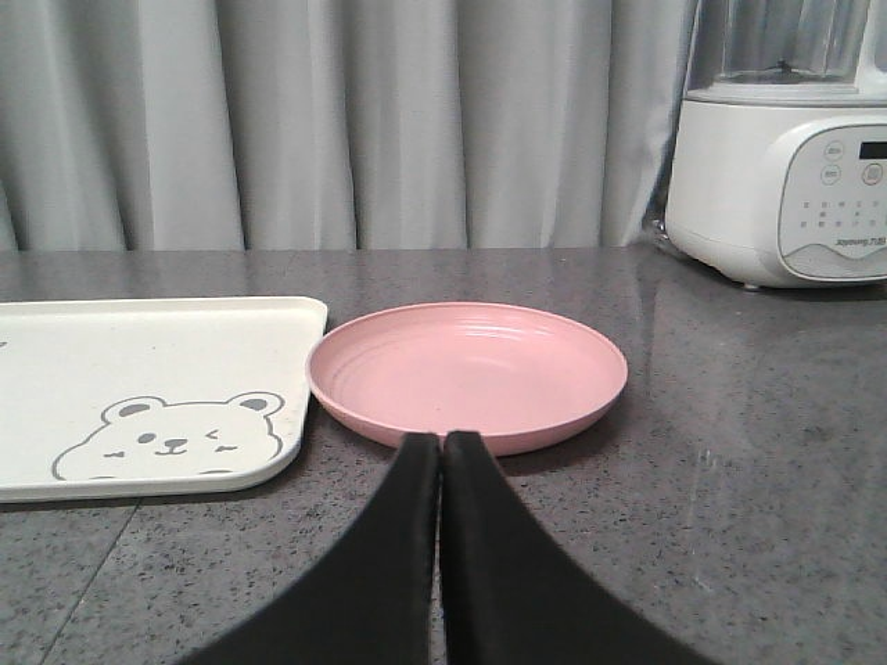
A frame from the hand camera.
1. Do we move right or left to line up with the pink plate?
right
